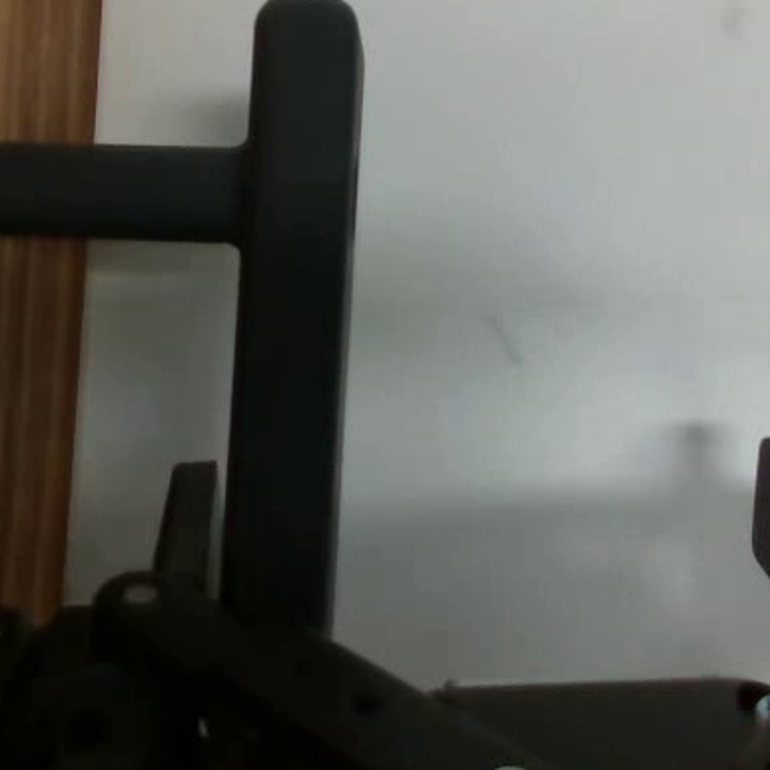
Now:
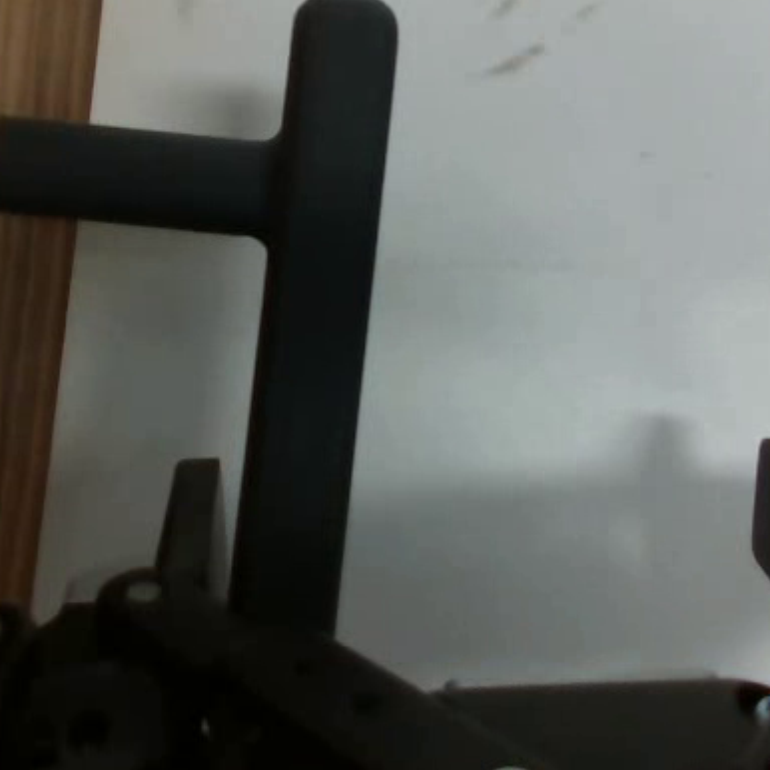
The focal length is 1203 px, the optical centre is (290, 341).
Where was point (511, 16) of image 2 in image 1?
out of view
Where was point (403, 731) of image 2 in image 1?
on the gripper
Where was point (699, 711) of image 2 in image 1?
on the gripper
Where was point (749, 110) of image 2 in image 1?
out of view
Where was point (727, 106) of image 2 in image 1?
out of view
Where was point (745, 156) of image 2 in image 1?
out of view
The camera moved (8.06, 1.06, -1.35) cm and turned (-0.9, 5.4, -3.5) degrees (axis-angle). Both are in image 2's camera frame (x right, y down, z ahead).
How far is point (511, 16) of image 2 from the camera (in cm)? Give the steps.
In image 1: out of view, so can't triangulate
Depth ~ 22.5 cm
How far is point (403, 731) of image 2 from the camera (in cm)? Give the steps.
In image 1: it moves with the camera, so can't triangulate
Depth ~ 10.2 cm
